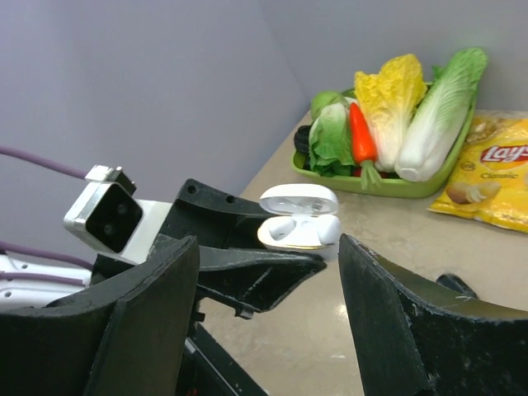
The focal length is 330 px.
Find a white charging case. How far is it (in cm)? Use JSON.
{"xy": [301, 204], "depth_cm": 20.5}
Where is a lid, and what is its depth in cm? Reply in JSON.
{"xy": [283, 200], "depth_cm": 20.8}
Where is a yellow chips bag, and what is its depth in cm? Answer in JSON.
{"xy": [487, 189], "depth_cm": 53.3}
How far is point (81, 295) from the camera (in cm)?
8.0
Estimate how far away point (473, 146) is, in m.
0.608
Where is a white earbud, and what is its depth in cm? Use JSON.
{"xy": [283, 226], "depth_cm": 20.5}
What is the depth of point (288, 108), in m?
0.993
